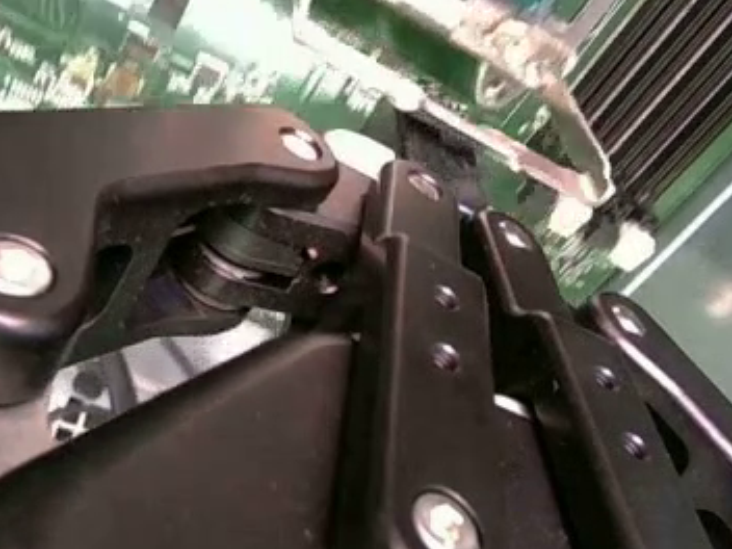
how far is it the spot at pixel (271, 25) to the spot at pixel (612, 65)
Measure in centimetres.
8.1 cm
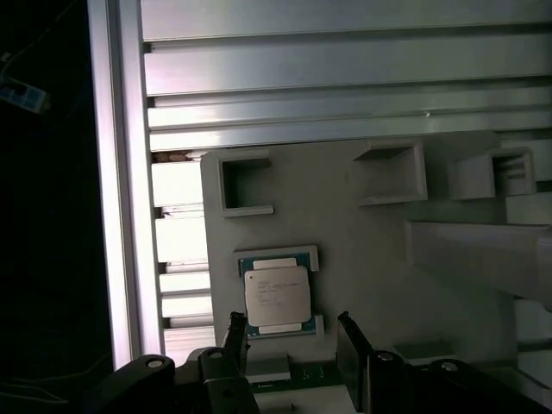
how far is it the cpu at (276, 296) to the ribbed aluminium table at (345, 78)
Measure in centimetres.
16.3 cm
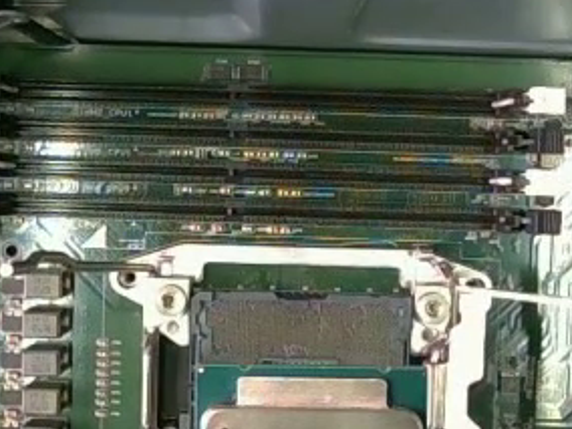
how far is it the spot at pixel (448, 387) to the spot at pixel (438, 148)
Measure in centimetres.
6.4 cm
